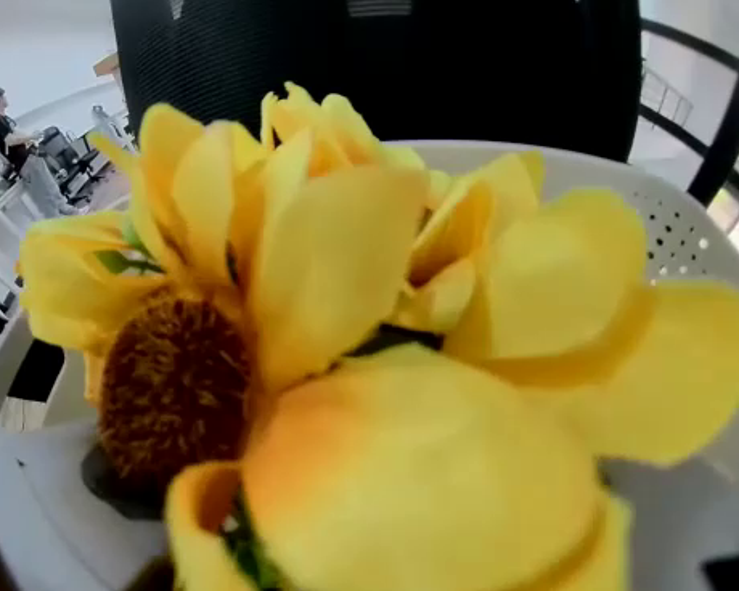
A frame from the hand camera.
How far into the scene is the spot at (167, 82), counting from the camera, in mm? 116
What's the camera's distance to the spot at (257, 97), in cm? 13.9
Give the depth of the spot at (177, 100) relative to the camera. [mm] 127
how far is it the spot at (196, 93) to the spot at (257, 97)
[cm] 5.8
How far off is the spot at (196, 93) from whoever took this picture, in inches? 5.1
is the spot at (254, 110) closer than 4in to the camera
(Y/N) N.
